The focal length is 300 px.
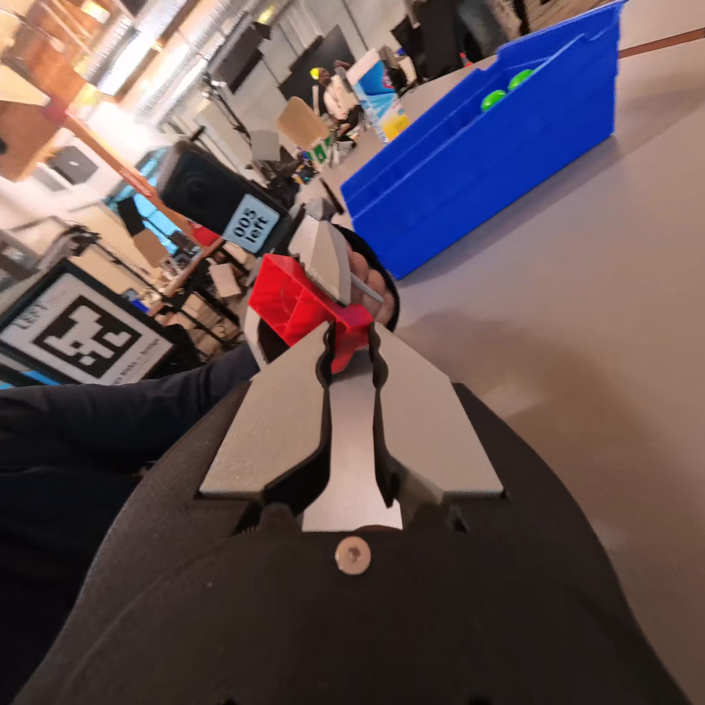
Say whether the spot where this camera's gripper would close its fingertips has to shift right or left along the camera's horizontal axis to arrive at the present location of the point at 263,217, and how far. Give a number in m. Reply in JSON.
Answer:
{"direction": "left", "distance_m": 0.070}

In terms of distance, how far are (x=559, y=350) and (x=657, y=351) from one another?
4.7 centimetres

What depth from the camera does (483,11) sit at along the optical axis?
268.9cm

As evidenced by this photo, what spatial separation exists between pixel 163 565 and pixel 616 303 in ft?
0.87

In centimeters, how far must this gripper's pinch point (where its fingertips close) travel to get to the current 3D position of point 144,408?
37.2

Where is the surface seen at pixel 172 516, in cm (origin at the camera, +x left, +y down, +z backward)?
(3.6, 3.3, -5.9)

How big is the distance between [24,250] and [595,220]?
559.5 cm

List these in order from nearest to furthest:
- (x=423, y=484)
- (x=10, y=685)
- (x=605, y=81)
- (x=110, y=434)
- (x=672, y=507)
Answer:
1. (x=423, y=484)
2. (x=672, y=507)
3. (x=10, y=685)
4. (x=605, y=81)
5. (x=110, y=434)

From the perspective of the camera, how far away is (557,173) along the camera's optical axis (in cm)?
32.6

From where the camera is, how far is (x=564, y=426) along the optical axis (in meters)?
0.17

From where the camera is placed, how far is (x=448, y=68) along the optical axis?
174.3 centimetres

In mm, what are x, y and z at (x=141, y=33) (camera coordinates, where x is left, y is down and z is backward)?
(2244, -3388, -3146)

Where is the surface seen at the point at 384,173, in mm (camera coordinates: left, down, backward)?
(-52, -288, -475)

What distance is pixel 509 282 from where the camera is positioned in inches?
10.58

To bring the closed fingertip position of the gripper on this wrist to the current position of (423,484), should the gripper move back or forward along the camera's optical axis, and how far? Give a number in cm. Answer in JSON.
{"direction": "back", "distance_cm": 8.7}

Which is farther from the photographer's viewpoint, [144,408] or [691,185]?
[144,408]

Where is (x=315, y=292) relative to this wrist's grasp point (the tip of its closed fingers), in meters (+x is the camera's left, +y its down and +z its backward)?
(0.016, -0.012, 0.023)

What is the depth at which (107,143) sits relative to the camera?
13.329ft

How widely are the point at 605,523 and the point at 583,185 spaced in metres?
0.30

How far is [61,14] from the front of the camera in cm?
303.5

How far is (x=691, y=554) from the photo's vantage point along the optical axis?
0.386 feet

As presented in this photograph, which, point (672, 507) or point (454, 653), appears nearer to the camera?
point (454, 653)

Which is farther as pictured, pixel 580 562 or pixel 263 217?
pixel 263 217

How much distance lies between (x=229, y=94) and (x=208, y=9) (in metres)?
4.50

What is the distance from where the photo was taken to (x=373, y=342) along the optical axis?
0.12 m

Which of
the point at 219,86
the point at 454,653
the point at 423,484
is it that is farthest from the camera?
the point at 219,86

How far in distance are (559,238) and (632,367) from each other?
148 mm
